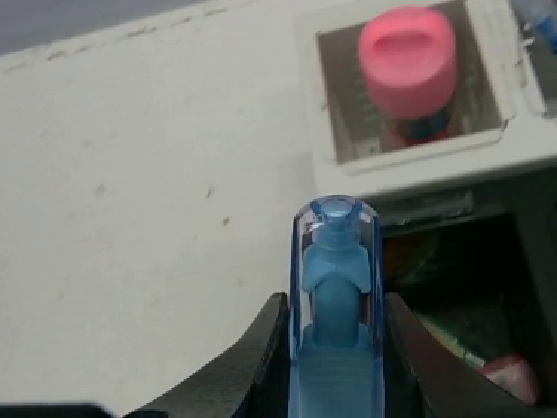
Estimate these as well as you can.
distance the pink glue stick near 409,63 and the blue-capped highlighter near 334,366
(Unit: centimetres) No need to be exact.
15 cm.
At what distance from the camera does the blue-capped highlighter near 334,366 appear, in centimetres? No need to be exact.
13 cm.
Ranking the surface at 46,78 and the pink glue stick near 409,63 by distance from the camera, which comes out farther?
The surface at 46,78.
